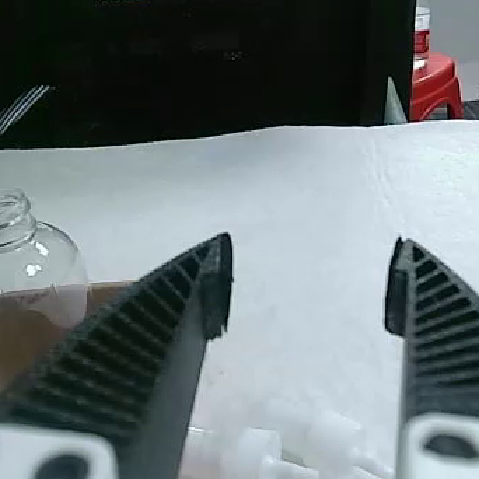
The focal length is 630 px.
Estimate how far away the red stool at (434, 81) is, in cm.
158.7
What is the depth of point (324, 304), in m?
0.332
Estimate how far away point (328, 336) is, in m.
0.314
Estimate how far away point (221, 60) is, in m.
0.612
